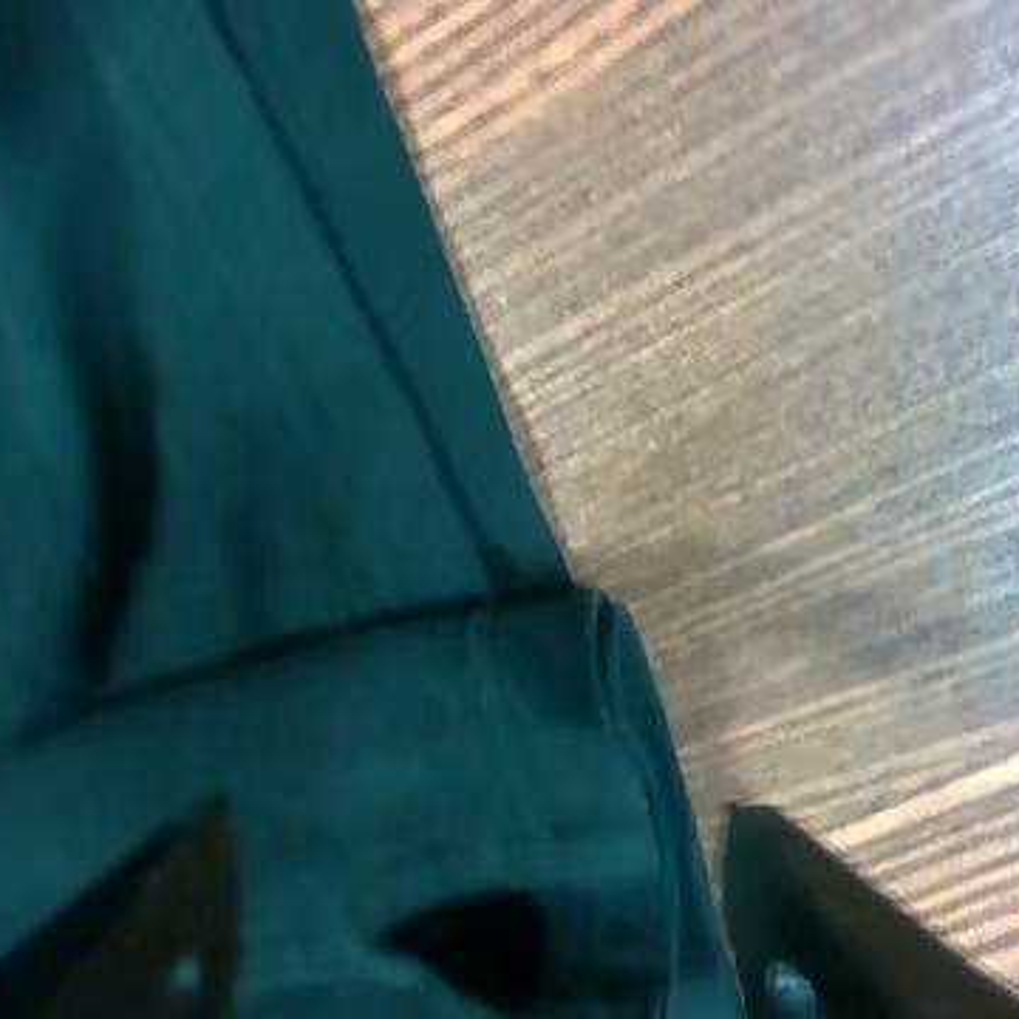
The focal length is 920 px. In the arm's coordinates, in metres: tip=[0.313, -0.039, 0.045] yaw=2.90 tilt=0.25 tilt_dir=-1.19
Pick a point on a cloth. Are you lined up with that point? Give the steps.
Cloth: at (86, 553)
Where the gripper would land: (552, 651)
Error right in the image ≈ -0.082 m
Error up in the image ≈ 0.012 m
Image right, in the arm's axes = (cos(yaw), sin(yaw)) = (cos(2.90), sin(2.90)) = (-0.971, 0.239)
Image up, in the arm's axes = (-sin(yaw), cos(yaw)) = (-0.239, -0.971)
Move = error right × image right + error up × image up = -0.082 × (-0.971, 0.239) + 0.012 × (-0.239, -0.971) = (0.077, -0.031) m
Target = tip + move = (0.313, -0.039) + (0.077, -0.031) = (0.390, -0.070) m
Distance to move = √(0.077² + (-0.031)²) = 0.083 m
Lined up (within 0.02 m)? 0.083 ≥ 0.02, so no
